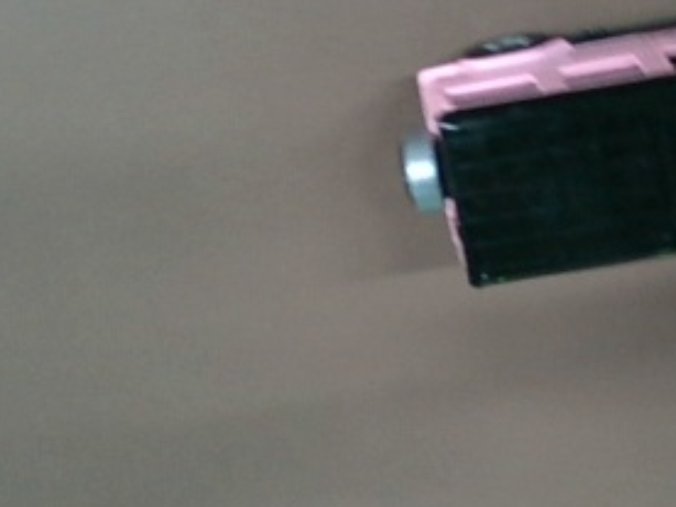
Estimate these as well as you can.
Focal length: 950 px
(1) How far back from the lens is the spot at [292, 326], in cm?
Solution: around 24.7 cm
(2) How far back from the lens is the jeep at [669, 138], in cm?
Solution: around 18.8 cm
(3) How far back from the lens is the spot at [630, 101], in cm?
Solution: around 18.6 cm
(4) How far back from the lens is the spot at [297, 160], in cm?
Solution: around 23.0 cm
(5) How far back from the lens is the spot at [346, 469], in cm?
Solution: around 26.1 cm
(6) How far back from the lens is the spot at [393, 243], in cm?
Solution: around 23.4 cm
